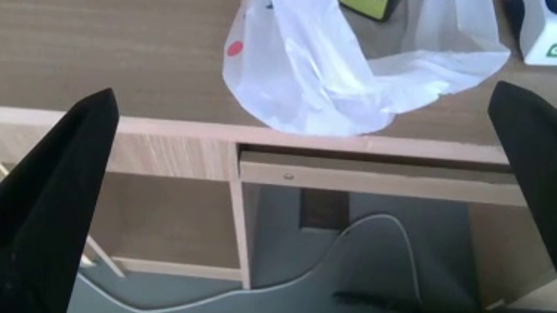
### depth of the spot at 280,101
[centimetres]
approx. 39.1 cm

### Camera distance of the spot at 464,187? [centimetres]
approx. 55.3 cm

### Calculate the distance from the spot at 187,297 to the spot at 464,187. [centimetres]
approx. 69.5 cm

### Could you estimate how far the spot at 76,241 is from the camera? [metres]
approx. 0.103 m

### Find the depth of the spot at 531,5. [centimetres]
approx. 47.5 cm

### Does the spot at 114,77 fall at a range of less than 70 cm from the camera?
yep

